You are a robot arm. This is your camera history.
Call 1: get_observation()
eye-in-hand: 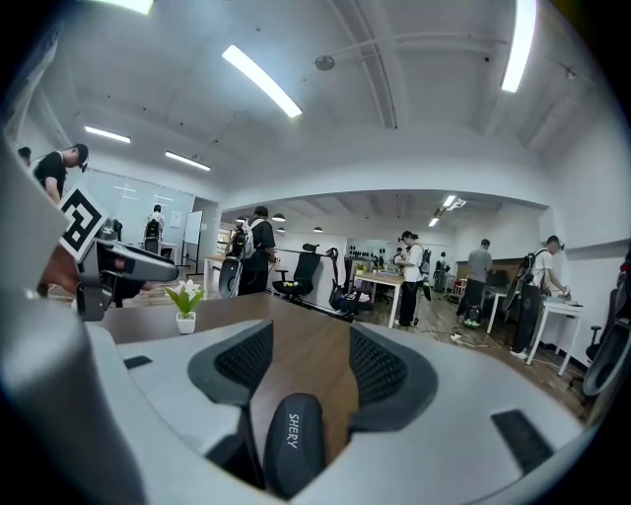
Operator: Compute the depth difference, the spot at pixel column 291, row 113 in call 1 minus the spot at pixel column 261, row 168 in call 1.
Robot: -7.2 ft, approximately.
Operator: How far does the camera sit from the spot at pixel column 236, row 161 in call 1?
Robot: 13.4 ft from the camera.
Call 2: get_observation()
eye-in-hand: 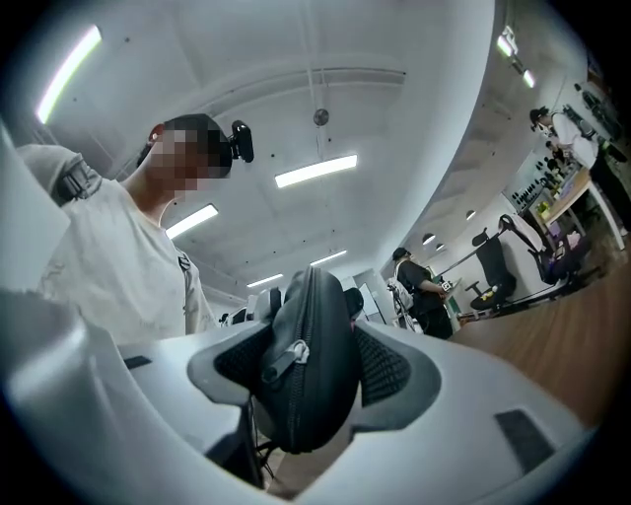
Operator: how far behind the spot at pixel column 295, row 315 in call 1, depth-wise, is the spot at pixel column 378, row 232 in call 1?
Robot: 13.2 ft more distance.
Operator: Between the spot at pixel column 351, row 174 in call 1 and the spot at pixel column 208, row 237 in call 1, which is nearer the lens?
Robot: The spot at pixel column 351, row 174 in call 1, it seems.
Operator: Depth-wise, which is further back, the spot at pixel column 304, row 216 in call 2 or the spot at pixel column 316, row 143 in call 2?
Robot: I'd go with the spot at pixel column 304, row 216 in call 2.
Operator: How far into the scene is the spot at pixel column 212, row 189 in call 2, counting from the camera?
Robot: It's roughly 8.1 ft from the lens.
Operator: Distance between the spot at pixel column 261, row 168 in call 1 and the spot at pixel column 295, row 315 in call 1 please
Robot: I get 14.0 ft.
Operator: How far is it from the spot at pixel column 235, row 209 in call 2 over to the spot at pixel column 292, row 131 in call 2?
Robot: That's roughly 6.5 ft.
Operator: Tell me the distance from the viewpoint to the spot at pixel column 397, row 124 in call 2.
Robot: Maybe 6.5 ft.
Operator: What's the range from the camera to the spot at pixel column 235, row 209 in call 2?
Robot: It's 9.9 ft away.
